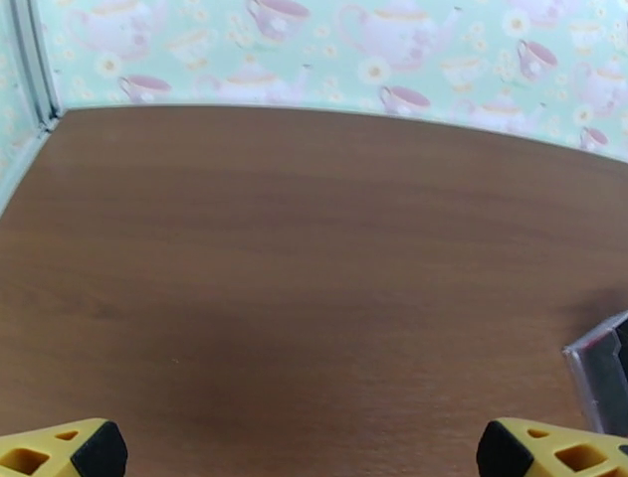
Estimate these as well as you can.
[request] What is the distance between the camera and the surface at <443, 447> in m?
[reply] 0.228 m
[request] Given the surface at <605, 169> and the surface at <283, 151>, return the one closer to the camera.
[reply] the surface at <283, 151>
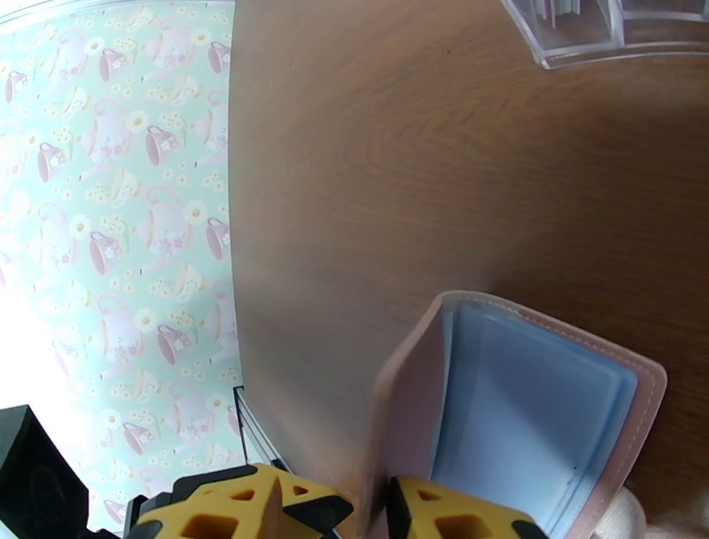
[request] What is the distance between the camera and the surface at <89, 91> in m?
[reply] 0.394 m
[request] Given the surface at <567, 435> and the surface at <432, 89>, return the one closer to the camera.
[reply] the surface at <567, 435>
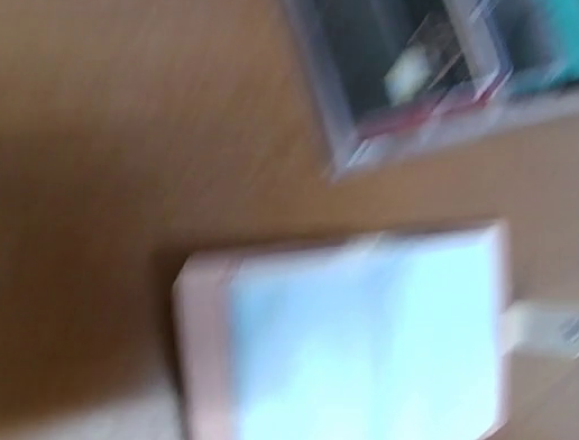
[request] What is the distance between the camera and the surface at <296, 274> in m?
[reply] 0.160 m
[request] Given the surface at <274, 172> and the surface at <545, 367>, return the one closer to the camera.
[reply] the surface at <274, 172>
